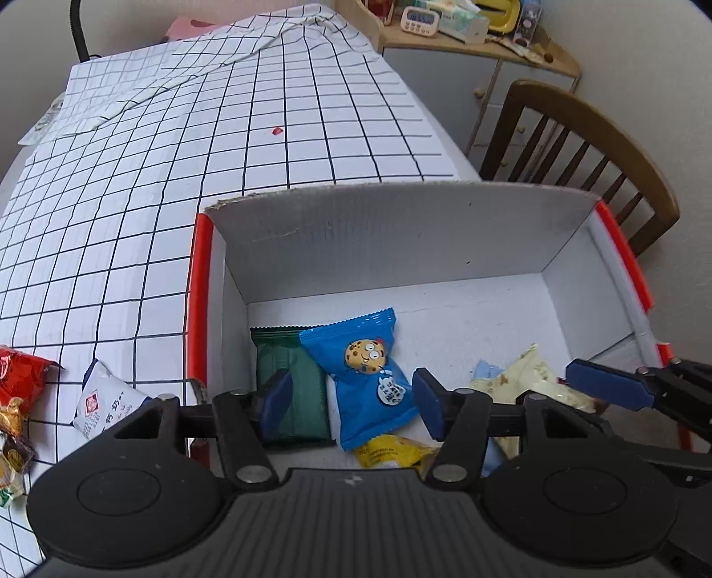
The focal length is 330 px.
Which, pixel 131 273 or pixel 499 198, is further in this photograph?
pixel 131 273

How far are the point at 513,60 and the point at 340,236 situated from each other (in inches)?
28.65

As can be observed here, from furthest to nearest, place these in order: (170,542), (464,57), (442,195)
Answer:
(464,57), (442,195), (170,542)

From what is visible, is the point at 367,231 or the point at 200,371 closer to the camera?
the point at 200,371

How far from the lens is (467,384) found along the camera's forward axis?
9.26 inches

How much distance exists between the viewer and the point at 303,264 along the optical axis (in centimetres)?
22.1

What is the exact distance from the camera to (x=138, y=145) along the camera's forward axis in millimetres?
355

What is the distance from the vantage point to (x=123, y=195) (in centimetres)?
30.9

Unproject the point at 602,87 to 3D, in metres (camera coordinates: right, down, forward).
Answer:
(0.655, -0.549, 0.554)

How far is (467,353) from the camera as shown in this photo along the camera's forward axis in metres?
0.247

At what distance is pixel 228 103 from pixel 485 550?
525 millimetres

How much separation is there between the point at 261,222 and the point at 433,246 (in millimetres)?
119

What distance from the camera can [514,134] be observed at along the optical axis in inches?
26.16

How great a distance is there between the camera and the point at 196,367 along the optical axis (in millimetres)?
126

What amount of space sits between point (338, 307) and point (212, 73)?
0.516m

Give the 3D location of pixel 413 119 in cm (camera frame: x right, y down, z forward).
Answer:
(8.1, -23.6, 39.3)

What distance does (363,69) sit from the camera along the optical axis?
464 millimetres

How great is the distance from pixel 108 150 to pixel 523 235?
1.728ft

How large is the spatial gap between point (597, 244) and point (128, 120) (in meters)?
0.627

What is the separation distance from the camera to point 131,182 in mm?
319

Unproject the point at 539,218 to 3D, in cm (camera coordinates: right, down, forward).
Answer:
(13.7, -5.8, 21.3)

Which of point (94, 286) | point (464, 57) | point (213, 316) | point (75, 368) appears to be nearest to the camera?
point (213, 316)

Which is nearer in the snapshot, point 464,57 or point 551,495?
point 551,495
